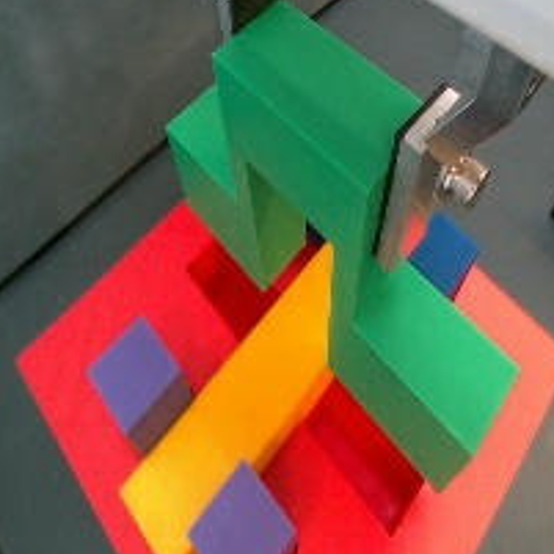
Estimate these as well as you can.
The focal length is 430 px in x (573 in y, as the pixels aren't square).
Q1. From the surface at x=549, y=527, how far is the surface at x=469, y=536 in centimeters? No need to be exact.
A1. 9 cm

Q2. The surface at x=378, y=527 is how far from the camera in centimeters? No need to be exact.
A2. 21 cm

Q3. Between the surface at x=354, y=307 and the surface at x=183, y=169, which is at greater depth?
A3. the surface at x=183, y=169

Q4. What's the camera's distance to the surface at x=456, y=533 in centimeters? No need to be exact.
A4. 21 cm

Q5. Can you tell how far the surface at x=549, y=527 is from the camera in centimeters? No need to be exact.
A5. 26 cm

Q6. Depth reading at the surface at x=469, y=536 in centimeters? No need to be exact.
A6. 21 cm

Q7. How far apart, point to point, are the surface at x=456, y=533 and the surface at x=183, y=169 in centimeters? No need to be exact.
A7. 19 cm

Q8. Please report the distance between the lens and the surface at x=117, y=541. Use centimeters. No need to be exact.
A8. 22 cm

